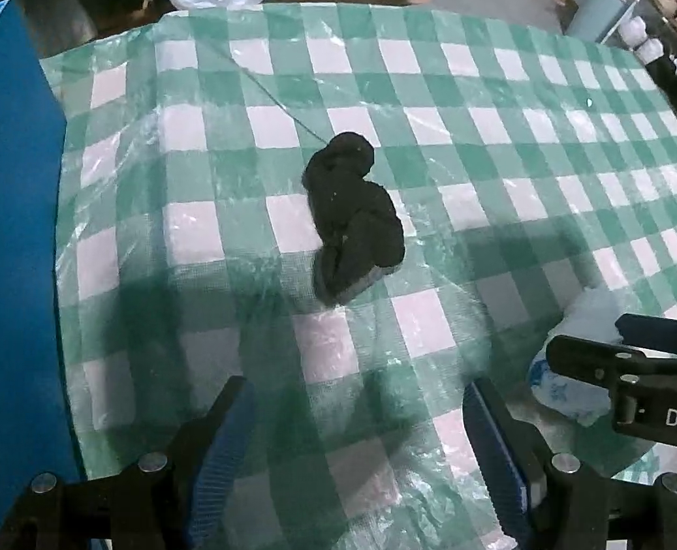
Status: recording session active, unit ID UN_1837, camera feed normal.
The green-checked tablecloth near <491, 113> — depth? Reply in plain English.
Maybe 294 millimeters.
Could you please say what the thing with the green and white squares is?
A checked plastic tablecloth
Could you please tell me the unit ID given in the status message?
The unit ID is UN_1837.
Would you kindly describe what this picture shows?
A crumpled dark fabric item lies on a green and white checked tablecloth, with black and blue gripper fingers in the foreground and a blue surface along the left edge.
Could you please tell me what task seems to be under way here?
A gripper seems to be about to pick up or handle a crumpled dark cloth item.
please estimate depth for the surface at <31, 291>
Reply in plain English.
The camera is 150 millimeters from the surface at <31, 291>.
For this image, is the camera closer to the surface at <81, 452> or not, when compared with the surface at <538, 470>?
No
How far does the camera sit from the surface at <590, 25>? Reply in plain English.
Around 928 millimeters.
